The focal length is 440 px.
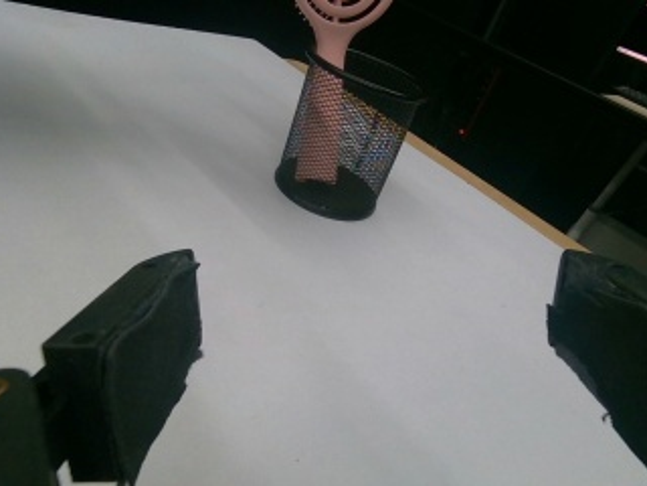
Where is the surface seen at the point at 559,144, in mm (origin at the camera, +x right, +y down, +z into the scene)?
(854, -355, 1557)

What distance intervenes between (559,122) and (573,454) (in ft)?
5.29

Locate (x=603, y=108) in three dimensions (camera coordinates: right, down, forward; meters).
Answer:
(0.639, -0.307, 0.974)

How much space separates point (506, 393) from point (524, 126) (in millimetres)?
1653

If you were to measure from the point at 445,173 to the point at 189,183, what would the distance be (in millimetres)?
292

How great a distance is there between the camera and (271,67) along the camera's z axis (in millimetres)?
575

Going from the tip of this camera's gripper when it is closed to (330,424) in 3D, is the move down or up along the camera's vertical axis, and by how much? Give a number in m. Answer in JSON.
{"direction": "down", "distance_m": 0.070}

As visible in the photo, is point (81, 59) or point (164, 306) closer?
point (164, 306)

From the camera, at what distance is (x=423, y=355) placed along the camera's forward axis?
236 millimetres

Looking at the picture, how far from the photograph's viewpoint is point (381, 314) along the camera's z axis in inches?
9.94

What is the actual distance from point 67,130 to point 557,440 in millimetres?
347

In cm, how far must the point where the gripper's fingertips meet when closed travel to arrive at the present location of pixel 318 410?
10.2

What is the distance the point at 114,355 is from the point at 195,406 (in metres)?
0.12

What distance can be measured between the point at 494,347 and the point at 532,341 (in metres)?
0.04

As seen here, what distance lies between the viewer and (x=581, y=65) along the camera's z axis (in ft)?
4.56

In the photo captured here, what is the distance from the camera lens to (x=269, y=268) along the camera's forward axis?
254mm

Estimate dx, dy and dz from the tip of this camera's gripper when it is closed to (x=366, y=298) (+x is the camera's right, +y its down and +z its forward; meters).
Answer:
(0.013, 0.026, 0.148)

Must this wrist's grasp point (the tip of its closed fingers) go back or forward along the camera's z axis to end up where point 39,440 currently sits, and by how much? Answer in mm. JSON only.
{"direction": "back", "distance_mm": 63}

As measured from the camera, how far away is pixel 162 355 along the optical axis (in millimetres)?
74

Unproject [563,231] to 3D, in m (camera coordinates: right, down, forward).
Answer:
(0.890, -0.041, 1.596)

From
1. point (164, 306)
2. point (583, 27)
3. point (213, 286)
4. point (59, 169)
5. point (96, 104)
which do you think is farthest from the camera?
point (583, 27)

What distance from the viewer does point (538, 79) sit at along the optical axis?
3.448 feet

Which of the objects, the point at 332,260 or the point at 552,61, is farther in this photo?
the point at 552,61

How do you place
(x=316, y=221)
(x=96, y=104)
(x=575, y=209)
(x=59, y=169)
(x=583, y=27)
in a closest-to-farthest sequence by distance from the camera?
1. (x=59, y=169)
2. (x=316, y=221)
3. (x=96, y=104)
4. (x=583, y=27)
5. (x=575, y=209)

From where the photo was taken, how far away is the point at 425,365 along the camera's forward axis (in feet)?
0.76

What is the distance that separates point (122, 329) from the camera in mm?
63

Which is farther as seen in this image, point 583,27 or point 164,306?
point 583,27
